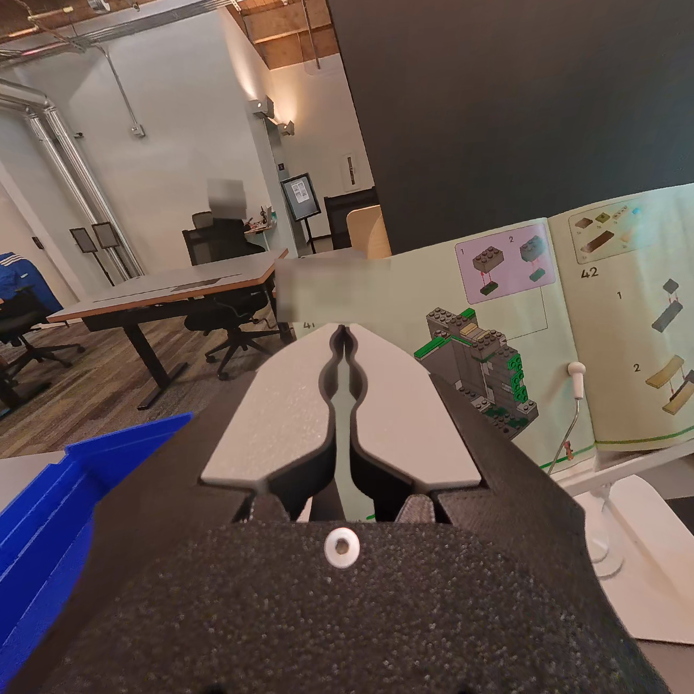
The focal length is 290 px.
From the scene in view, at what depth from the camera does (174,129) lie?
3.655 meters

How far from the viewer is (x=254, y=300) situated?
2.025 m

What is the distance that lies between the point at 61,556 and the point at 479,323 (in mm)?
614

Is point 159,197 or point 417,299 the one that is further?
point 159,197

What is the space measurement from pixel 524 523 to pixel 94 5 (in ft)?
13.946

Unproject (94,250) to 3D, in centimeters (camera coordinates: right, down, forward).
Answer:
(-343.5, -131.2, 396.7)

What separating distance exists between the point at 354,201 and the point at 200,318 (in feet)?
4.692

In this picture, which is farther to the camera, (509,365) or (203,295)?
(203,295)

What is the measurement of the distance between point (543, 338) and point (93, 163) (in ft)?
18.230

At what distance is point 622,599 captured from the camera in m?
0.269

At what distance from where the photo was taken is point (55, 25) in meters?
2.806

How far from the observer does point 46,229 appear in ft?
11.903

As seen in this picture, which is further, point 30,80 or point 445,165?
point 30,80

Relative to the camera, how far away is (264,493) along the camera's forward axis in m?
0.062

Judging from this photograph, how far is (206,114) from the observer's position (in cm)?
358.7

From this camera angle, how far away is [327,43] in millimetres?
4826

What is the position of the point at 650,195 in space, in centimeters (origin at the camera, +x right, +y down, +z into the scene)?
(21.1, -10.5, 20.3)

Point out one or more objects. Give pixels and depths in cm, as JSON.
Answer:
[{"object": "instruction booklet", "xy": [525, 337], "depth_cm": 20.1}]
